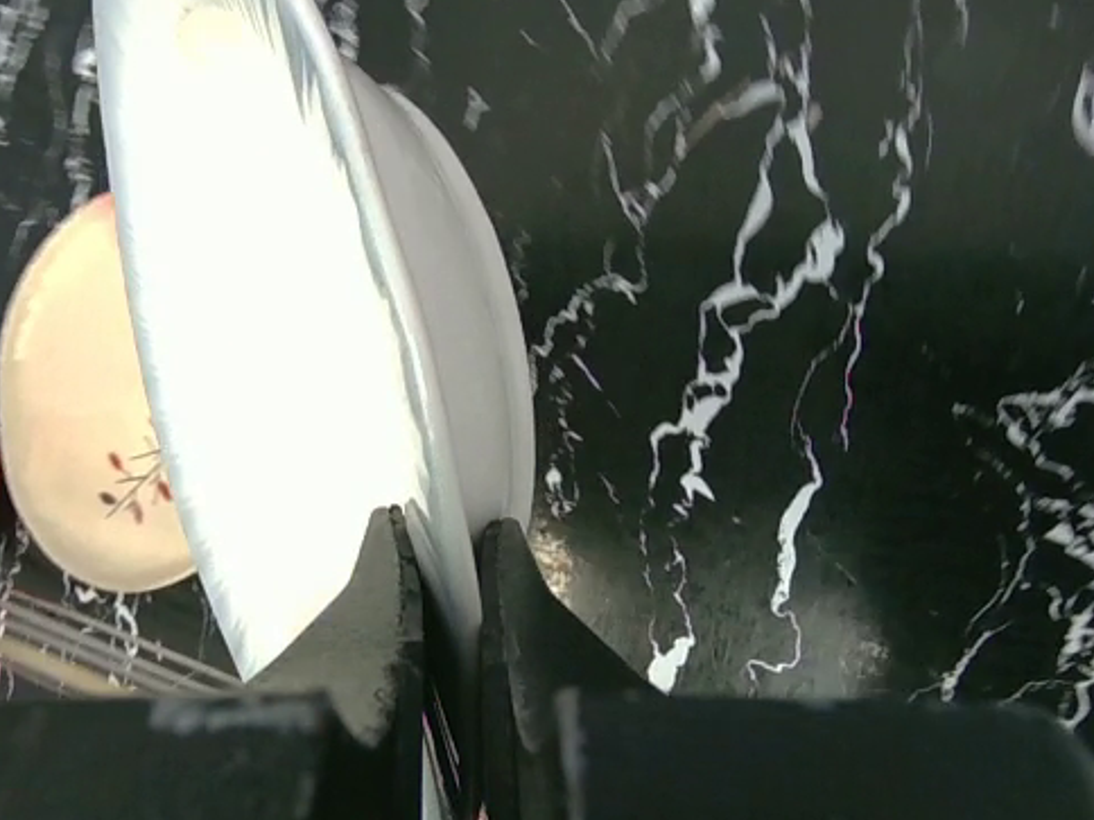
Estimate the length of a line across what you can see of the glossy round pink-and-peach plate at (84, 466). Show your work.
Real size ≈ 19.5 cm
Edge pixels: (39, 249), (115, 591)
Size in the image = √((115 - 39)² + (591 - 249)²) = 350 px
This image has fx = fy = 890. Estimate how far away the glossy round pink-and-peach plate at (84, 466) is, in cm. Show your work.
Distance = focal length × real size / size in the image = 890 × 19.5 / 350 = 49.6 cm
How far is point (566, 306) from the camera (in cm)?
35.8
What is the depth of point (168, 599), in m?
0.454
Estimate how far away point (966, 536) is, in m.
0.288
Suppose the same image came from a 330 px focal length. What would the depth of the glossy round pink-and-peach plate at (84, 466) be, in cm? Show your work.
Distance = focal length × real size / size in the image = 330 × 19.5 / 350 = 18.4 cm
